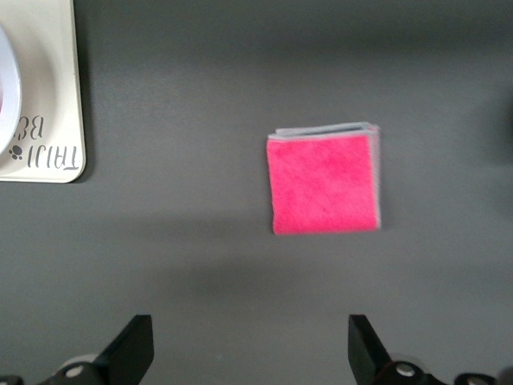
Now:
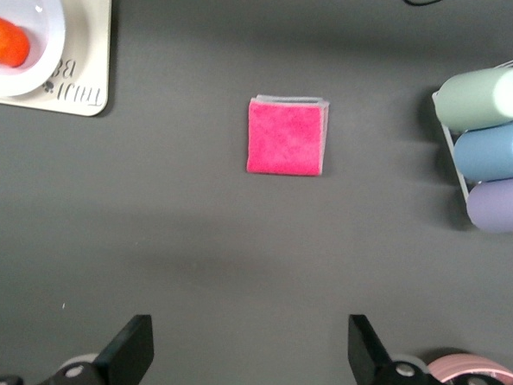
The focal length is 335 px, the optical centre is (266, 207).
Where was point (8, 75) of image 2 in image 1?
out of view
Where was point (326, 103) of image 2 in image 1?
[375, 128]
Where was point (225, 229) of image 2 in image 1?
[254, 310]
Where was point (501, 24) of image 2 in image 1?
out of view
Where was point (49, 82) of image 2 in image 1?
[16, 147]
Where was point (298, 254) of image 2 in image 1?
hidden
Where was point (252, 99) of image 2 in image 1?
[270, 136]
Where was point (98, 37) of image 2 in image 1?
[65, 84]
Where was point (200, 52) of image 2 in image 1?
[194, 82]
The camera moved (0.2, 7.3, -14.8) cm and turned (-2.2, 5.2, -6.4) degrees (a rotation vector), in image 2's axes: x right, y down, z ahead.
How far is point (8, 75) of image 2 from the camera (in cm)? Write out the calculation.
In image 1: out of view, so can't triangulate
Depth by eye ≈ 56.2 cm
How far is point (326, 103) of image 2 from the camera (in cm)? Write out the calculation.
In image 1: (375, 128)
Lens distortion: small
Corrected for the turn = (375, 128) rotated by (2.2, -5.2, 6.4) degrees = (352, 127)
Disparity in x = 352 - 326 = 26 px
Pixels from centre = 352 - 266 = 86 px
Depth = (focal length × move right - pixels from centre × move ahead) / disparity = (335 × 0.2 - 86 × (-14.8)) / 26 = (67 - (-1272.8)) / 26 = 1339.8 / 26 = 51.5 cm
